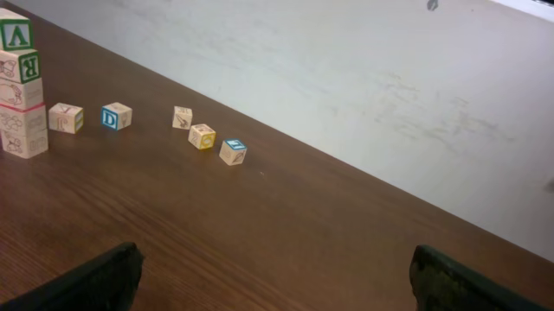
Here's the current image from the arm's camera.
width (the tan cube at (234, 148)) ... 0.039 m
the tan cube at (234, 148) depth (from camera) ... 0.450 m
